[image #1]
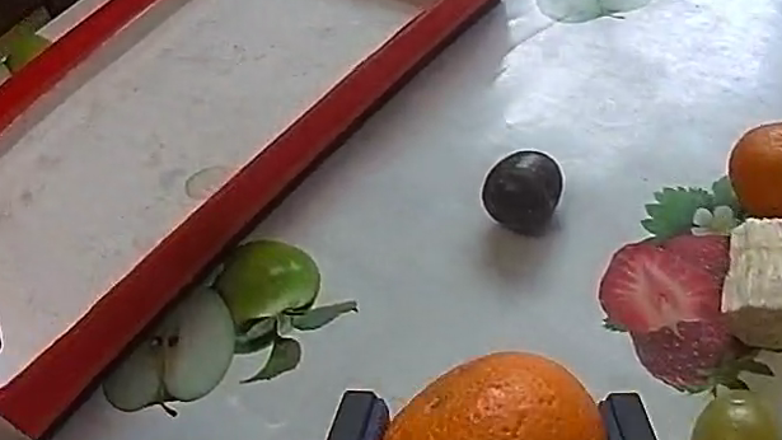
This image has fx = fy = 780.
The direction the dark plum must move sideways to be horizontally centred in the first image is left.
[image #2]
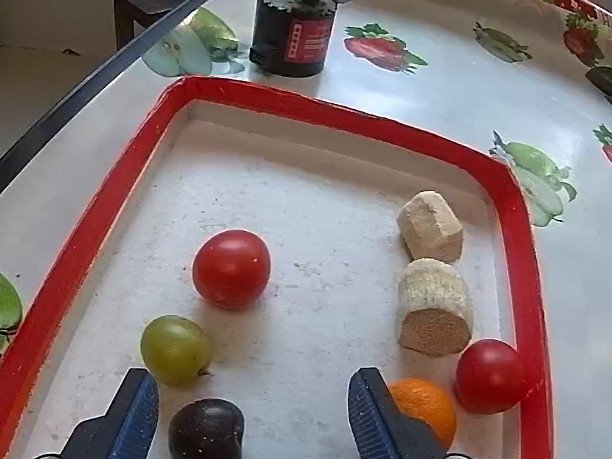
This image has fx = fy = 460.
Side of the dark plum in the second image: left.
